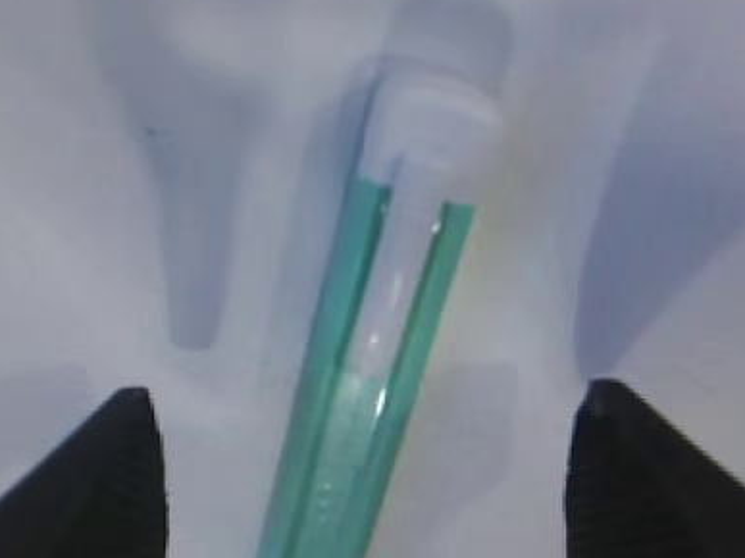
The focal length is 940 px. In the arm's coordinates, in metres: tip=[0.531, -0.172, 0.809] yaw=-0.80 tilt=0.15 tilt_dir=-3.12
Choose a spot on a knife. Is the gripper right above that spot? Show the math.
Knife: at (384, 349)
Where the gripper would land: (359, 406)
Gap right in the image ≈ 0.003 m
Gap up in the image ≈ 0.010 m
Image right, in the arm's axes = (cos(yaw), sin(yaw)) = (cos(-0.80), sin(-0.80)) = (0.697, -0.717)
Image up, in the arm's axes = (-sin(yaw), cos(yaw)) = (0.717, 0.697)
Move = gap right × image right + gap up × image up = 0.003 × (0.697, -0.717) + 0.010 × (0.717, 0.697) = (0.009, 0.005) m
Goal = tip + move = (0.531, -0.172) + (0.009, 0.005) = (0.540, -0.167) m
Distance to move = √(0.009² + 0.005²) = 0.010 m
Lined up (within 0.02 m)? 0.010 < 0.02, so yes
